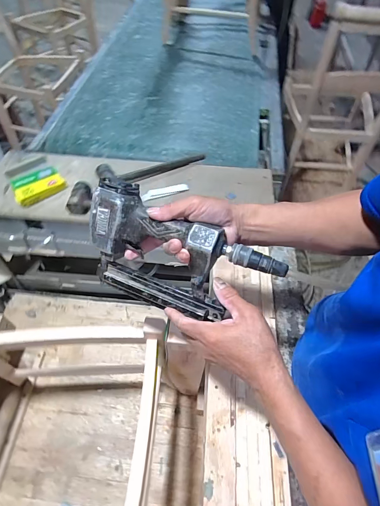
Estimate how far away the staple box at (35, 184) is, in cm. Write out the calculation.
Endpoints: (14, 198), (65, 179)
True span ≈ 14.8 cm
Span in the image = √((65 − 14)² + (198 − 179)²) = 54 px
Focal length ≈ 310 px
Distance = focal length × true span / span in the image = 310 × 14.8 / 54 = 85.0 cm
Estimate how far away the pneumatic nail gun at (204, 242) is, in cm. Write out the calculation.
Endpoints: (100, 180), (285, 276)
True span ≈ 31.1 cm
Span in the image = √((285 − 100)² + (276 − 180)²) = 208 px
Distance = focal length × true span / span in the image = 310 × 31.1 / 208 = 46.4 cm
